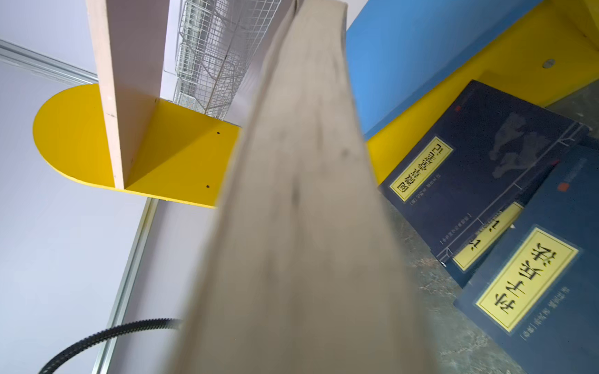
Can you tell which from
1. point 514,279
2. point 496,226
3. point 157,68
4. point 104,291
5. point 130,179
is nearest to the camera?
point 514,279

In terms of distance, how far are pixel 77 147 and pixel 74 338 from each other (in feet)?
1.582

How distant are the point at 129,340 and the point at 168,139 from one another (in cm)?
51.6

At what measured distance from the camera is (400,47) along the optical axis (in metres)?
0.251

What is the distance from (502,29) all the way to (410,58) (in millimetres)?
77

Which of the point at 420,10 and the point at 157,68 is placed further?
the point at 157,68

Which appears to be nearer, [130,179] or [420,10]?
[420,10]

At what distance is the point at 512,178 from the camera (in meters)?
0.235

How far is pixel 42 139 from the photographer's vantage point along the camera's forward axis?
14.27 inches

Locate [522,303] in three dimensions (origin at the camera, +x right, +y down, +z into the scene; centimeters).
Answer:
(20.7, 10.1, 21.6)

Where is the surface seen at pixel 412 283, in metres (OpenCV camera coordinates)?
(0.165, 0.130, 0.342)

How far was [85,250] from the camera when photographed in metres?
0.632

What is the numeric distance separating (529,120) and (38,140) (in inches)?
25.48

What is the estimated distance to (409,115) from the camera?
38.1cm

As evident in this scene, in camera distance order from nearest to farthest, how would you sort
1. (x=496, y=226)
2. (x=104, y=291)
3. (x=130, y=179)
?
(x=496, y=226) < (x=130, y=179) < (x=104, y=291)

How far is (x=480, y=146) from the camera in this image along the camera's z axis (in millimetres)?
265

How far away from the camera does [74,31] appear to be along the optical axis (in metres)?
0.593

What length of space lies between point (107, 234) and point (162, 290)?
0.688 feet

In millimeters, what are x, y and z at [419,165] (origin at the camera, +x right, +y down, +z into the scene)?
(171, -29, 324)

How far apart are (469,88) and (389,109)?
0.130 meters

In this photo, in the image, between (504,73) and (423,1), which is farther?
(504,73)

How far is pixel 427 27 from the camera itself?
222mm

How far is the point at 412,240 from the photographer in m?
0.352
